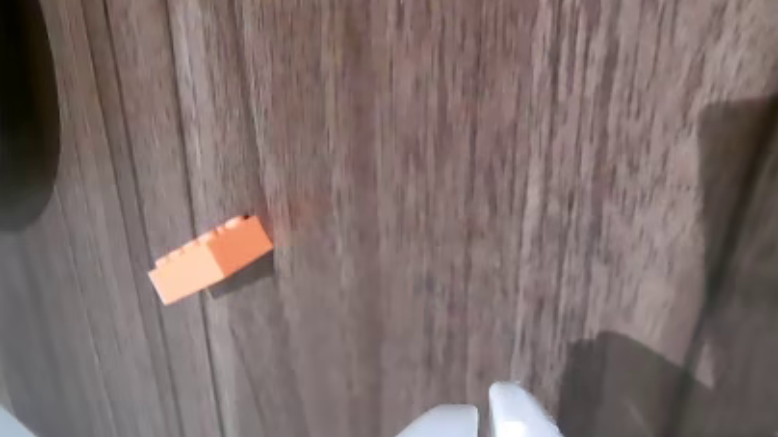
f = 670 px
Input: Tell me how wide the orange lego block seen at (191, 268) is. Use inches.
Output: It measures about 0.5 inches.
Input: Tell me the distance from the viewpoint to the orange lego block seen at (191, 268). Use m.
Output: Close to 0.175 metres.
